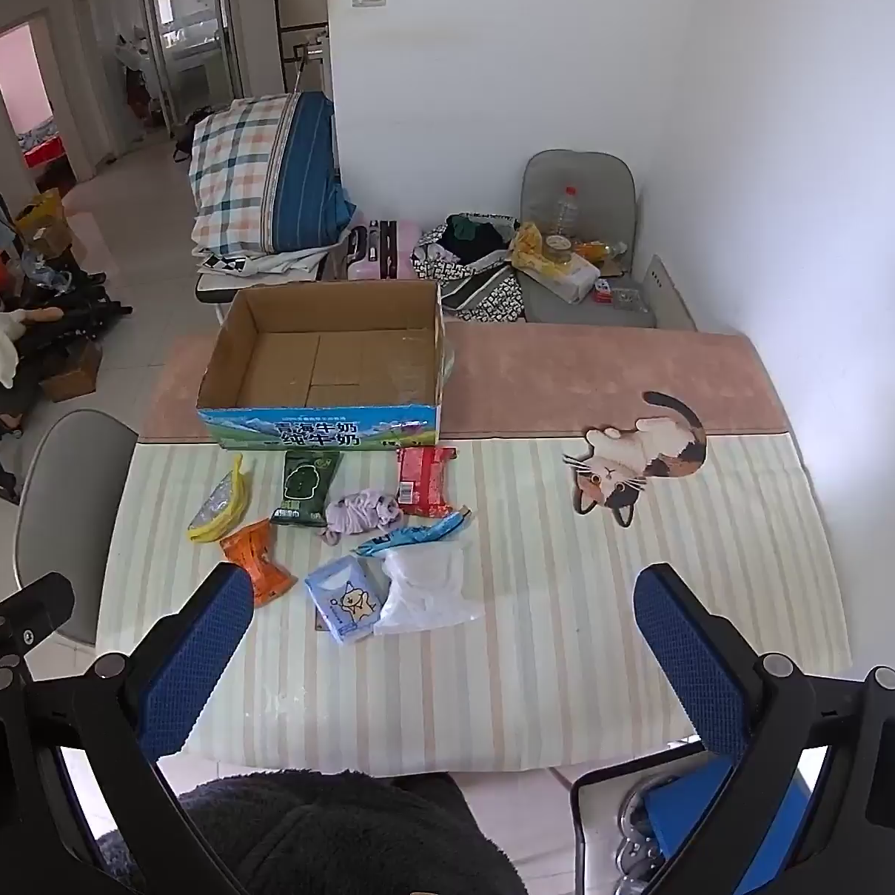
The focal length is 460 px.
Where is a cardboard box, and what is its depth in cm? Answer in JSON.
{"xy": [309, 365], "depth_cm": 73.9}
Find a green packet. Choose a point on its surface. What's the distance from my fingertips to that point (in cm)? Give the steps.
Where the fingertips would meet: pixel (447, 561), depth ≈ 12.9 cm
Green packet: pixel (309, 471), depth ≈ 61.0 cm
Ahead = object depth - fingertip depth = 61.0 - 12.9 = 48.1 cm
Right of the fingertips ≈ -18.5 cm
Down from the fingertips ≈ 1.3 cm
Straight-line distance = √(ahead² + right² + down²) = √(48.1² + (-18.5)² + 1.3²) = 51.6 cm
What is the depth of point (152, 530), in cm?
57.5
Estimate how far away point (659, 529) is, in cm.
61.1
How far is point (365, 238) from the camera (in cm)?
131.4
